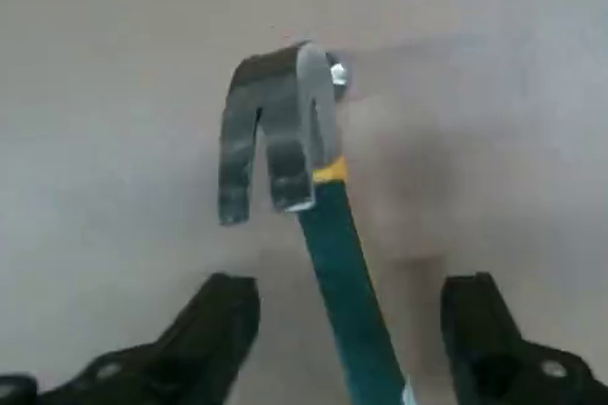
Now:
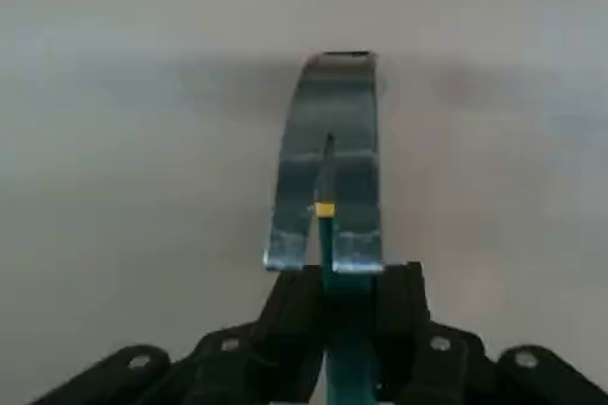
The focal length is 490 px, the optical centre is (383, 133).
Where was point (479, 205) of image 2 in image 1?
[368, 171]
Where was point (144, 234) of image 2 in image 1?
[5, 319]
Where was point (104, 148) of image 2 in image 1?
out of view
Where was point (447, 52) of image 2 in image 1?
[281, 8]
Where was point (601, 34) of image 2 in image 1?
out of view
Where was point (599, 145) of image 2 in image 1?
[482, 60]
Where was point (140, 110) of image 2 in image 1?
out of view
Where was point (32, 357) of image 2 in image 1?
out of view
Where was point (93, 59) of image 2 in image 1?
out of view
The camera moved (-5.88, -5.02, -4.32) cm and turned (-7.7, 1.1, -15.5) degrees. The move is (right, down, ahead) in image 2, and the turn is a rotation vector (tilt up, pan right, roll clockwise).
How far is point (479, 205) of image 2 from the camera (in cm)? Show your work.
Same point in image 1: (368, 171)
Lens distortion: small
With the camera's turn undone = (368, 171) rotated by (7.7, -1.1, 15.5) degrees = (358, 99)
Parallax in x = 358 - 479 = -121 px
Pixels from centre = 358 - 383 = -25 px
Depth = (focal length * move right - pixels from centre * move ahead) / parallax = (490 * (-5.88) - (-25) * (-4.32)) / (-121) = (-2881.2 - 108) / (-121) = -2989.2 / (-121) = 24.7 cm
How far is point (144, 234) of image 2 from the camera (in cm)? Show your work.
Same point in image 1: (5, 319)
Lens distortion: small
With the camera's turn undone = (5, 319) rotated by (7.7, -1.1, 15.5) degrees = (-27, 144)
Parallax in x = -27 - 144 = -171 px
Pixels from centre = -27 - 383 = -410 px
Depth = (focal length * move right - pixels from centre * move ahead) / parallax = (490 * (-5.88) - (-410) * (-4.32)) / (-171) = (-2881.2 - 1771.2) / (-171) = -4652.4 / (-171) = 27.2 cm
